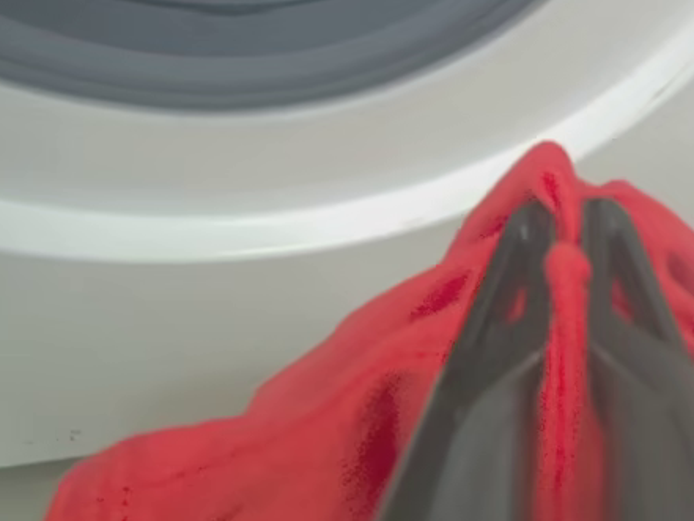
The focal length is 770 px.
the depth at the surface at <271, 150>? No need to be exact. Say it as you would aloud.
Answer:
Thirty-eight centimetres
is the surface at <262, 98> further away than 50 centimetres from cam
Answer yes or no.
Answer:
No
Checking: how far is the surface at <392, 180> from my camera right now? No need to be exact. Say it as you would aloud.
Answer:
Forty centimetres
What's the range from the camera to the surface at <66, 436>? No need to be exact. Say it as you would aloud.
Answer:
Fifty-four centimetres
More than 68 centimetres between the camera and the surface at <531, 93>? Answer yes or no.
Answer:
No
